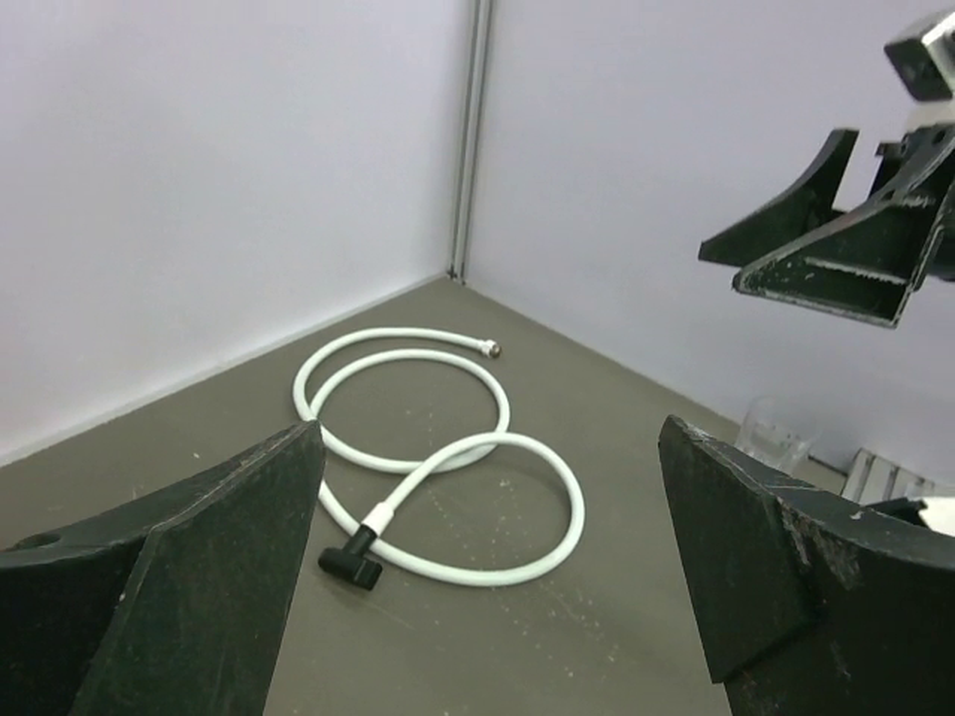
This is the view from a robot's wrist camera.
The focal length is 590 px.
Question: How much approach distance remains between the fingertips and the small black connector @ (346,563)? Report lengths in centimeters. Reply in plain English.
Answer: For the fingertips to be even with the small black connector @ (346,563), the arm must advance 11.7 cm.

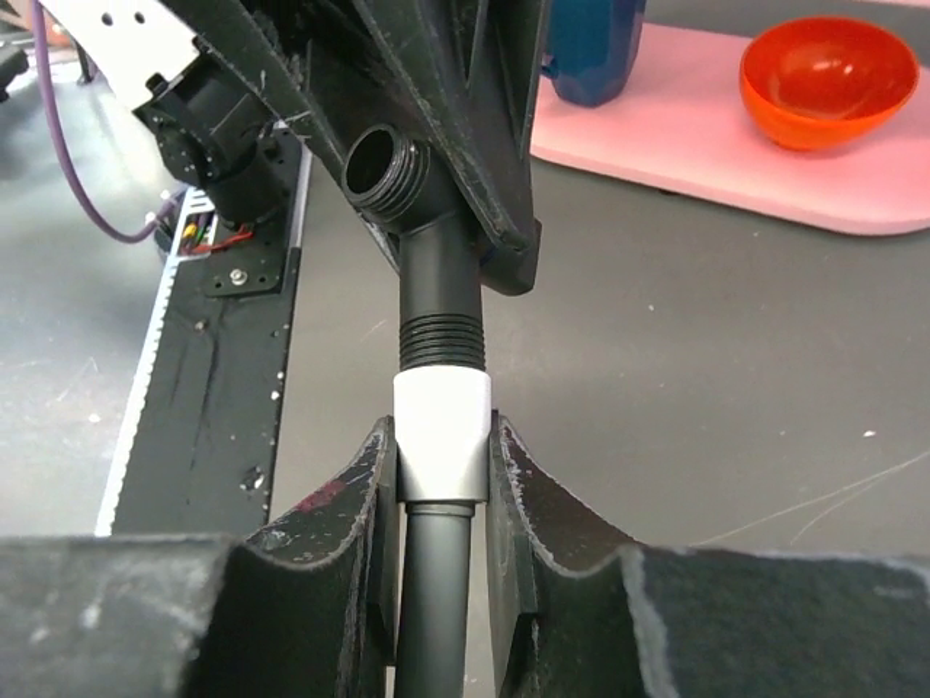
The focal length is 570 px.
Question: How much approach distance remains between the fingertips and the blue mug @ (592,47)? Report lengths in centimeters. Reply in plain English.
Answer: For the fingertips to be even with the blue mug @ (592,47), the arm must advance 37.7 cm.

